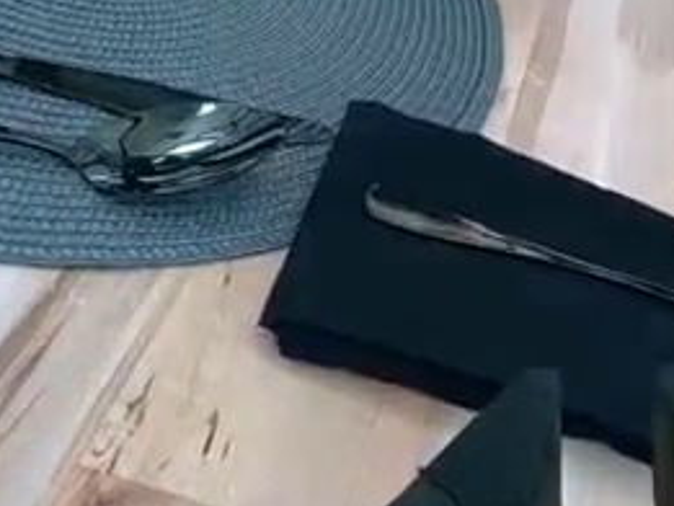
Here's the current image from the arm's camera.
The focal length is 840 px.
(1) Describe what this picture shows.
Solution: Shiny metal serving utensils lie on a round woven grey-blue placemat, beside a folded black cloth with a slim metal utensil on it, all on a light wooden surface with dark gripper fingers at the bottom edge.
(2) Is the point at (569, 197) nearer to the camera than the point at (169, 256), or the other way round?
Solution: The point at (169, 256)
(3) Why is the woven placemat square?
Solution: It isn't square; it's rounded.
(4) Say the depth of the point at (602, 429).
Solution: Approximately 27.7 centimetres
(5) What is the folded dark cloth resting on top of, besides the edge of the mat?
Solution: The folded cloth is resting on a light wooden surface.
